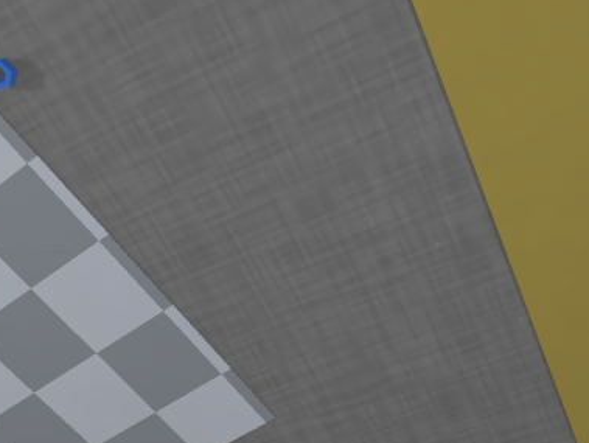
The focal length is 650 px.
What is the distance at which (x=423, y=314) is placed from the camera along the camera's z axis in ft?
1.17

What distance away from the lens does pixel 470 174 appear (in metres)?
0.32

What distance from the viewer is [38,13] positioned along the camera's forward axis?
0.31 meters

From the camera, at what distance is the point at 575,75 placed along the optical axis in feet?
3.21

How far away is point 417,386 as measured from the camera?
14.86 inches

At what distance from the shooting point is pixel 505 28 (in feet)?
3.16

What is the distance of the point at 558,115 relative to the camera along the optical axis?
100.6cm

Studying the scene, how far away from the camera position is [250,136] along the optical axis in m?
0.33

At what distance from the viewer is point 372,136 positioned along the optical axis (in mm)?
320
